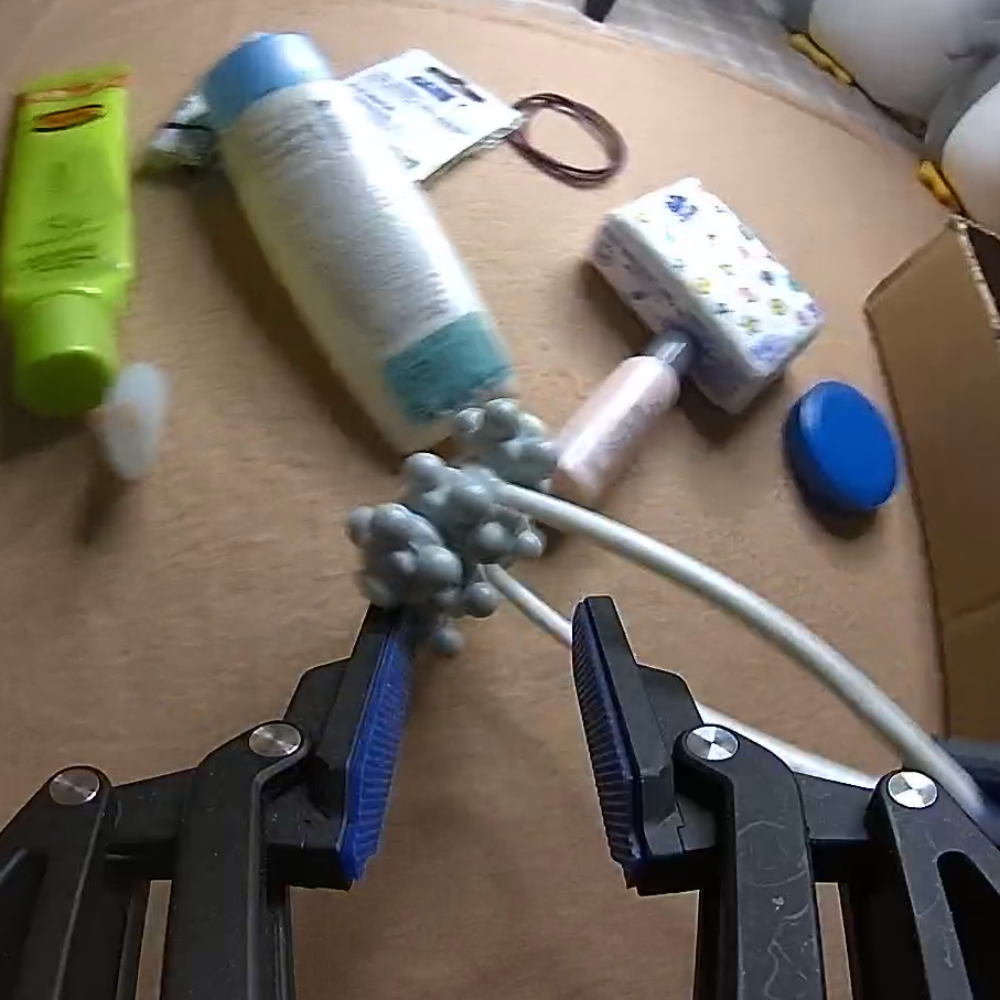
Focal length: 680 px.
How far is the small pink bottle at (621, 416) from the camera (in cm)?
19.6
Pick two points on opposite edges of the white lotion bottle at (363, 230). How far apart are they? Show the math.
True span ≈ 4.8 cm
Endpoints: (278, 280), (425, 194)
Apparent span = √((425 − 278)² + (280 − 194)²) = 170 px
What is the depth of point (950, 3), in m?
0.31
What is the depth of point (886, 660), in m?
0.20
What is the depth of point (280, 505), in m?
0.17
